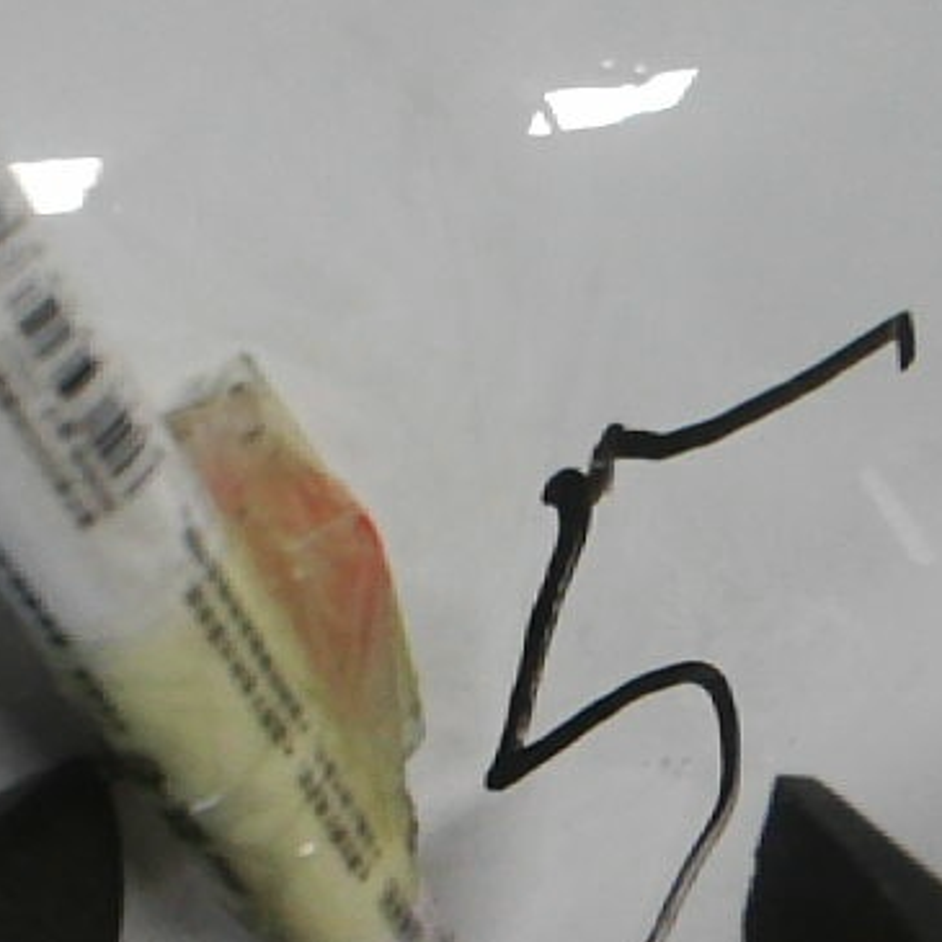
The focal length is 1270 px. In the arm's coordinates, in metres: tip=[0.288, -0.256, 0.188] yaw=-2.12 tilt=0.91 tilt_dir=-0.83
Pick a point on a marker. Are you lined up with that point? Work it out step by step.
Marker: at (101, 576)
Spot straight below the gripper: (427, 859)
Offset right in the picture ≈ -0.035 m
Offset up in the picture ≈ 0.010 m
Picture right, in the arm's axes = (cos(yaw), sin(yaw)) = (cos(-2.12), sin(-2.12)) = (-0.522, -0.853)
Picture up, in the arm's axes = (-sin(yaw), cos(yaw)) = (0.853, -0.522)
Move = offset right × picture right + offset up × picture up = -0.035 × (-0.522, -0.853) + 0.010 × (0.853, -0.522) = (0.027, 0.025) m
Target = tip + move = (0.288, -0.256) + (0.027, 0.025) = (0.315, -0.231) m
Distance to move = √(0.027² + 0.025²) = 0.037 m
Lined up (within 0.02 m)? 0.037 ≥ 0.02, so no
